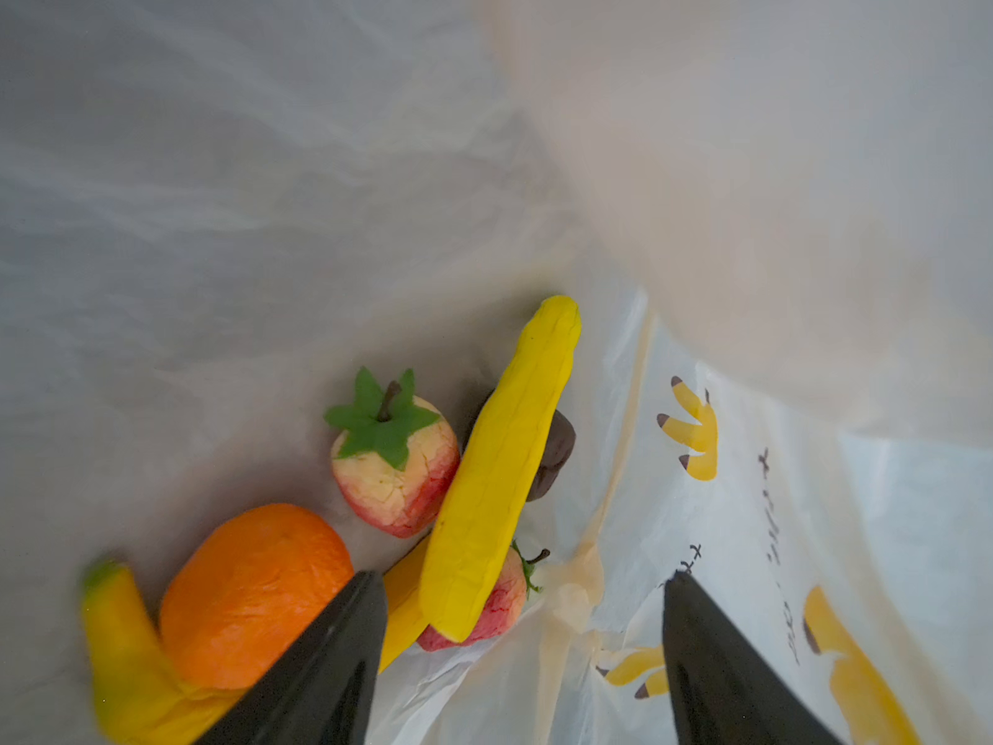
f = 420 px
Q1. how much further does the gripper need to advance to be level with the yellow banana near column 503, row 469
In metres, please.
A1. About 0.08m.

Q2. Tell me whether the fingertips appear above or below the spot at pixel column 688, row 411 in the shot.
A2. Below.

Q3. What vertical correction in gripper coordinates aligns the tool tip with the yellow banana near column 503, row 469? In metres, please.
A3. Down: 0.03m.

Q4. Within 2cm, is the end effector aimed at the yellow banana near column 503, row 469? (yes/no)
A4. No.

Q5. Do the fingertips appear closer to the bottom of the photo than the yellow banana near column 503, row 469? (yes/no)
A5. Yes.

